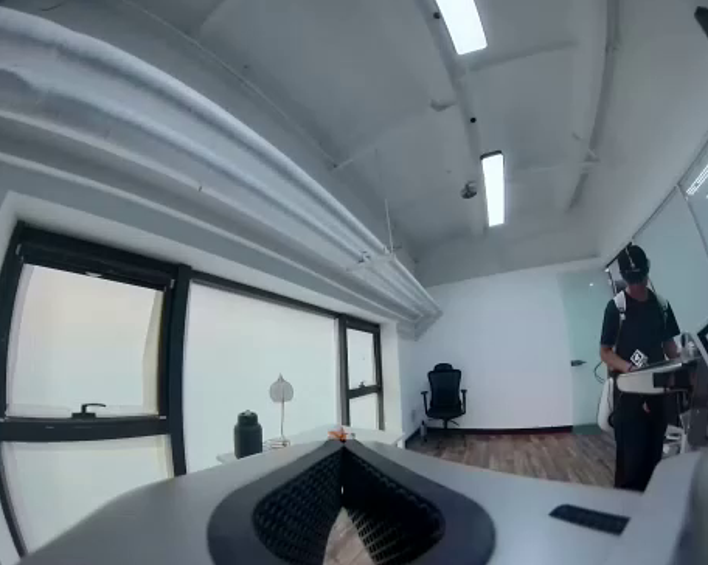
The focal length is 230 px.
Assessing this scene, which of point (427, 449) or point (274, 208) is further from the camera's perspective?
point (427, 449)

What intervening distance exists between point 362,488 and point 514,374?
4.046 m

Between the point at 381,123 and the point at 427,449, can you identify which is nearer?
the point at 381,123

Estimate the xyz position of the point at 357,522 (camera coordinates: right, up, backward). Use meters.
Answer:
(0.004, -0.102, -0.070)

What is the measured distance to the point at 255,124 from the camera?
1.535 metres

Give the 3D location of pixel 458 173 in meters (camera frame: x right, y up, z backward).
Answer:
(1.273, 1.365, -2.732)

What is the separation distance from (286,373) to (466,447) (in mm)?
2678

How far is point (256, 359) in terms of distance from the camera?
1565mm

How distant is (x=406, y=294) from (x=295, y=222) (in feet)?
5.963

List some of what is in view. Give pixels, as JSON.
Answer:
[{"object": "tissues", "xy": [342, 433]}, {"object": "person", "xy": [637, 325]}]

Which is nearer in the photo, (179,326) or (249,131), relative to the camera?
(249,131)

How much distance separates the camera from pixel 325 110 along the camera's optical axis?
1.901 meters

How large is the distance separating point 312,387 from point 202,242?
154.0 cm

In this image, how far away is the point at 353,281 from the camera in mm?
2363

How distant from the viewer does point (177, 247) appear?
3.314ft

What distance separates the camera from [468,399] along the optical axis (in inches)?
127.48

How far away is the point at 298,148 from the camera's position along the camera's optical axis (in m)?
1.940

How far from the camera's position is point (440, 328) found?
382.3 centimetres
